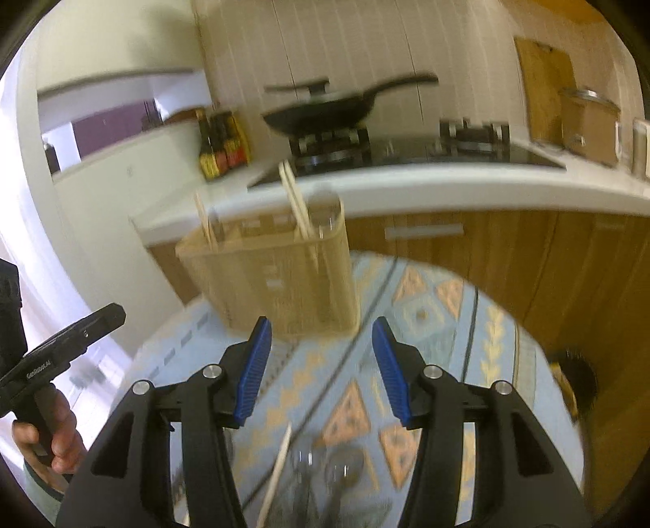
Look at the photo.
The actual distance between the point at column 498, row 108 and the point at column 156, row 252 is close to 1.272m.
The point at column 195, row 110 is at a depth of 0.748m.
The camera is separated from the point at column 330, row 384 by 0.244m.
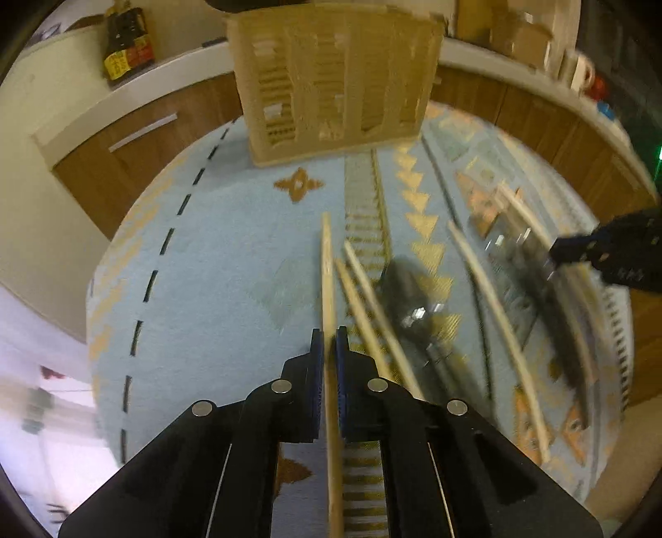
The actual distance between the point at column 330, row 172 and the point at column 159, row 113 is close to 0.325m.
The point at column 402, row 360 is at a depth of 0.130m.
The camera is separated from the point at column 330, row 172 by 0.212m.
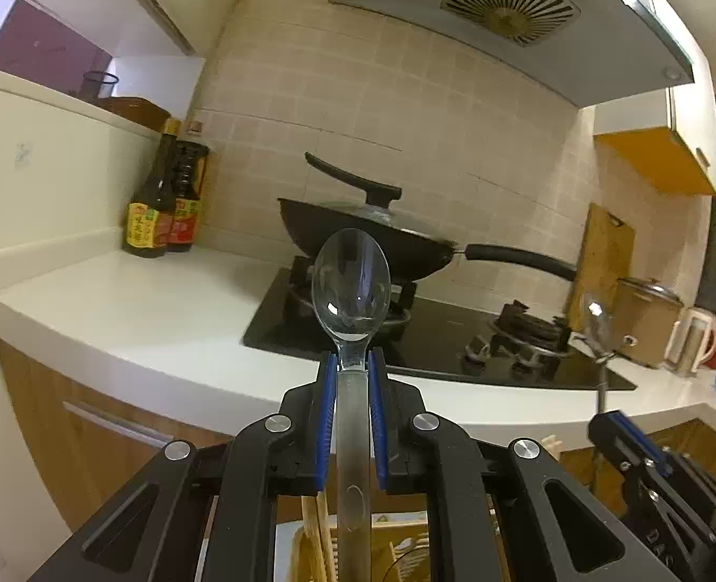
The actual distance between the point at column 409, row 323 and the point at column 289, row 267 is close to 0.382m.
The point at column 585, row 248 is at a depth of 0.911m.
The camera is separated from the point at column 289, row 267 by 0.809m.
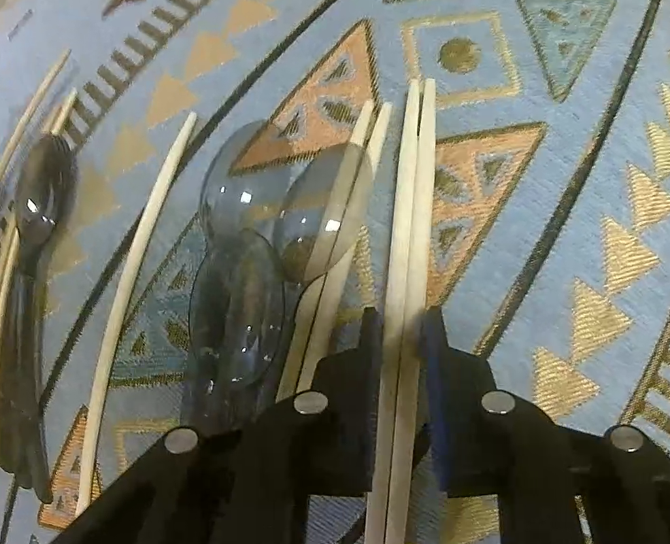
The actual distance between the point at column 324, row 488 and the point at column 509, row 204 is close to 0.112m.
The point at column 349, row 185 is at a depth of 0.145m.
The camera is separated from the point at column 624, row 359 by 0.119m.
